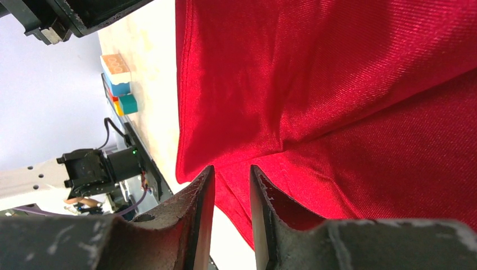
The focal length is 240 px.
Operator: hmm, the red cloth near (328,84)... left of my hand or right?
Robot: Right.
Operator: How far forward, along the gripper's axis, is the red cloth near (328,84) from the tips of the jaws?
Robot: 0.7 cm.
